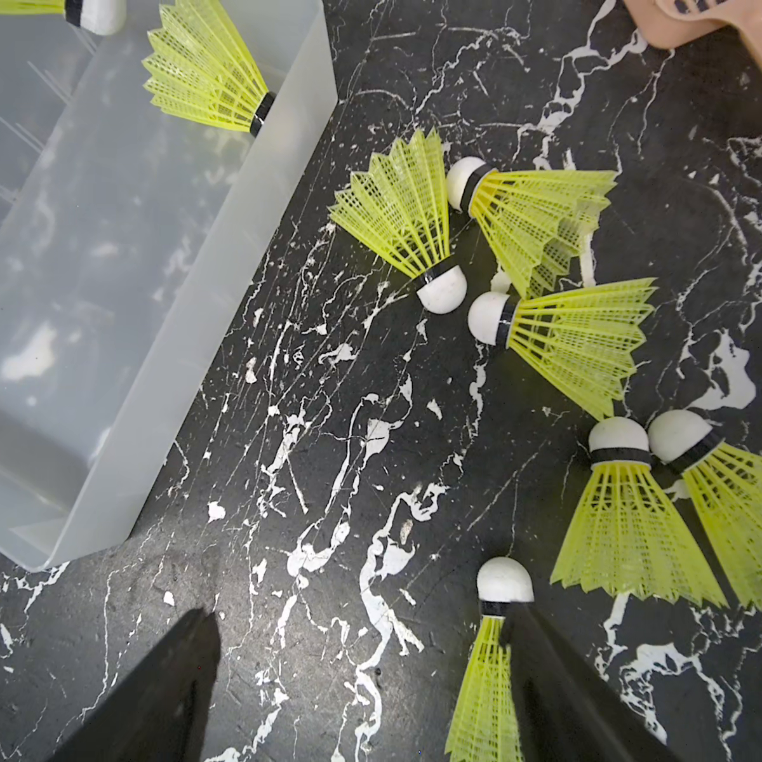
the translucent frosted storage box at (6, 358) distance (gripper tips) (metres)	0.287
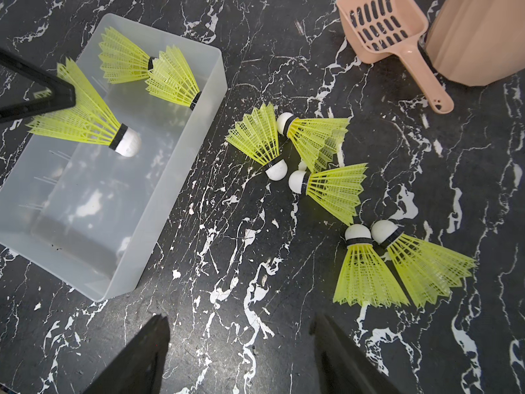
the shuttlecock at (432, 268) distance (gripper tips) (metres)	0.210
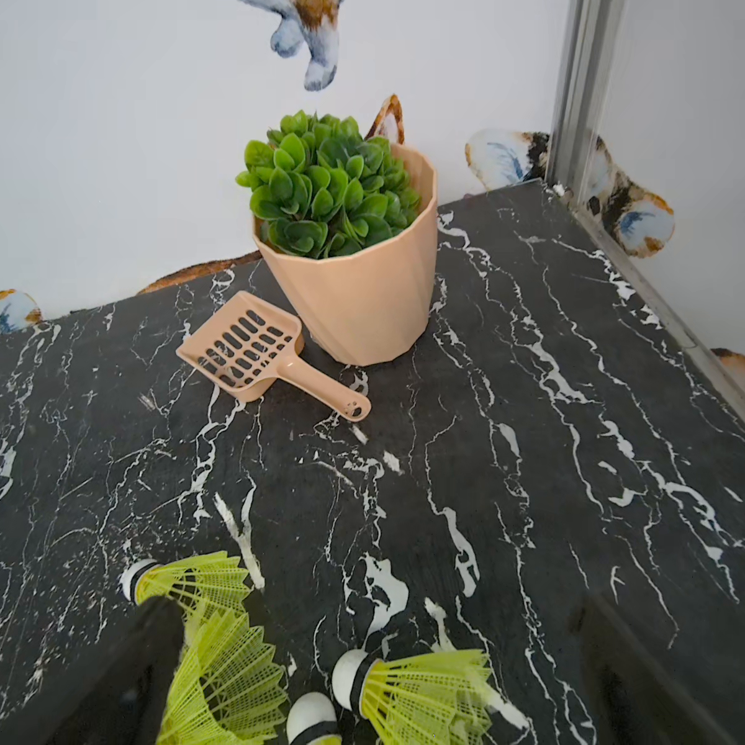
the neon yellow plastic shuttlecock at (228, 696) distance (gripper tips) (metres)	0.213
